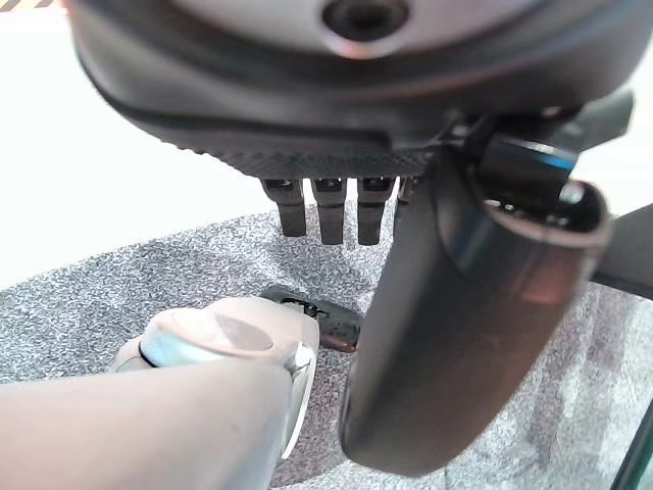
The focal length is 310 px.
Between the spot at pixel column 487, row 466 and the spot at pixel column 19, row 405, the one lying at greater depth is the spot at pixel column 487, row 466.
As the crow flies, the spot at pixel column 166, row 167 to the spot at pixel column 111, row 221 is 11.1 cm.
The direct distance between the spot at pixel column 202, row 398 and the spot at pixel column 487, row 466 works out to 56.5 cm.
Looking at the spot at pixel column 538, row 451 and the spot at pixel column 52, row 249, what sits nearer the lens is the spot at pixel column 52, row 249.
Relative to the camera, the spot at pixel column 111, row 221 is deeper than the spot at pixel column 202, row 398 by 33.3 cm.
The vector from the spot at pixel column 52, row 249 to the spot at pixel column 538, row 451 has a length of 82.6 cm.
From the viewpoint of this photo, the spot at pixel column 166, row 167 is 47.2 cm away.
